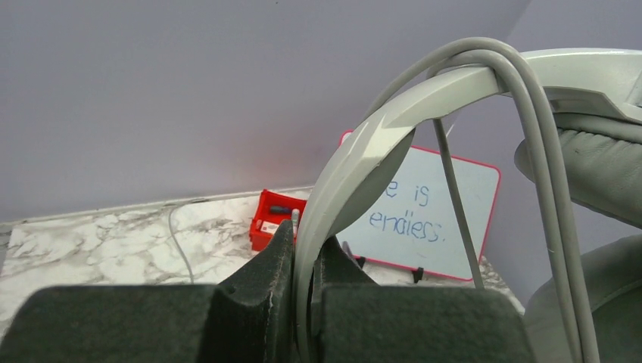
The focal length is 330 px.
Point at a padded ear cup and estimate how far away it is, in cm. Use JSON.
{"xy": [600, 140], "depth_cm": 10.1}
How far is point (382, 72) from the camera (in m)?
0.773
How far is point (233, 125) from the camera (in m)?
0.728
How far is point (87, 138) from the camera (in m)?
0.627
